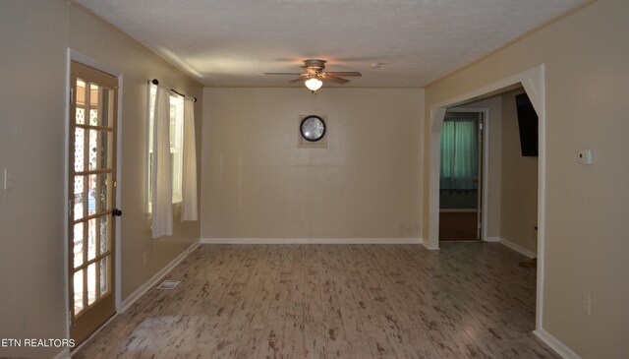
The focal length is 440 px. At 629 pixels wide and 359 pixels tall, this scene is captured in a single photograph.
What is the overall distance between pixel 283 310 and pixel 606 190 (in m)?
2.72

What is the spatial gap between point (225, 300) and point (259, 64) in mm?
2656

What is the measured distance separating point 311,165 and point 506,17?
4.19 m

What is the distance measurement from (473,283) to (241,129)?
4.07 metres

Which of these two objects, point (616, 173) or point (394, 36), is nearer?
point (616, 173)

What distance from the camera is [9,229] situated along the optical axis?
2.39m

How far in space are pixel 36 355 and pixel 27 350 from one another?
0.36ft

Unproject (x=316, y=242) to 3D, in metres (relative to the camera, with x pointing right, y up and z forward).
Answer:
(0.04, -1.00, 7.07)

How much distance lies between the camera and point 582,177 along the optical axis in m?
3.00

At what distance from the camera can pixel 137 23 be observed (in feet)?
11.7

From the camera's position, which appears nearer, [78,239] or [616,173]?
[616,173]

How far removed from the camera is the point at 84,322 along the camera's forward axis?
3.30m

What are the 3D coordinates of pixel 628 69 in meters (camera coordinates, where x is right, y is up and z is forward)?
(1.82, 0.64, 2.57)

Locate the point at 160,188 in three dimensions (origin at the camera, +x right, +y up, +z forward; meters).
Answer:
(-1.61, -0.09, 4.65)

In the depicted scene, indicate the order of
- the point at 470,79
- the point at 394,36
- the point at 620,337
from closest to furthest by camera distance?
the point at 620,337 < the point at 394,36 < the point at 470,79

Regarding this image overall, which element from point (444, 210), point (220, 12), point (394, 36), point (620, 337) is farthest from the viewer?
point (444, 210)

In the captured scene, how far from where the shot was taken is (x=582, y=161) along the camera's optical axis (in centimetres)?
298

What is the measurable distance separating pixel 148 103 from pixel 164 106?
24cm

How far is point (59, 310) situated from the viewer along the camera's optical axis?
2.92 m

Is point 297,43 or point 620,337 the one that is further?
point 297,43

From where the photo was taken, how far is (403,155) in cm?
707

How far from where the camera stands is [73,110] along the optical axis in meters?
3.05

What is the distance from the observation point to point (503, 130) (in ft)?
23.7
